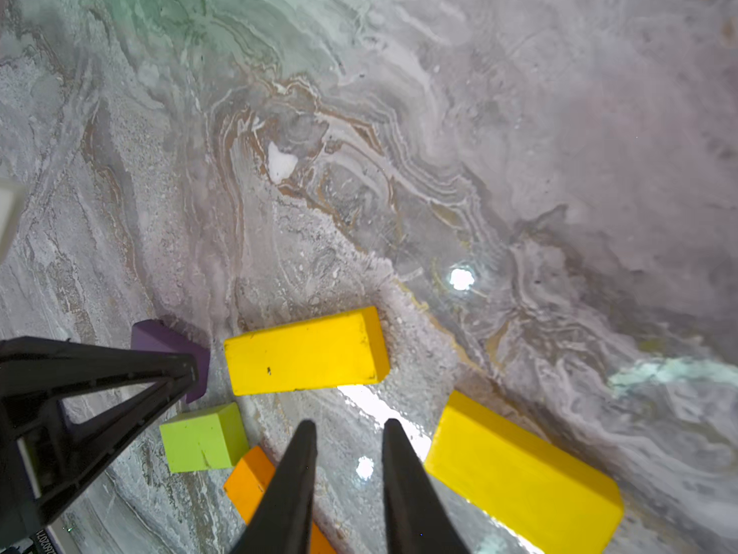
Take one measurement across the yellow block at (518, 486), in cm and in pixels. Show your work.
Physical span ~ 3.3 cm
Opposite edges: (499, 521), (545, 441)
Span in pixels = sqrt((545 - 499)**2 + (521 - 441)**2) = 92 px
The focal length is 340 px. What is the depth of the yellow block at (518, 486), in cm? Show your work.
Distance from the camera = focal length * physical span / span in pixels = 340 * 3.3 / 92 = 12.2 cm
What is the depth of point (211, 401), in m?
0.218
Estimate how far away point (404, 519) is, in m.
0.063
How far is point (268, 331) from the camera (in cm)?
17.4
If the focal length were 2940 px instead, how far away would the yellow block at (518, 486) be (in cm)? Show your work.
Distance from the camera = focal length * physical span / span in pixels = 2940 * 3.3 / 92 = 105.5 cm
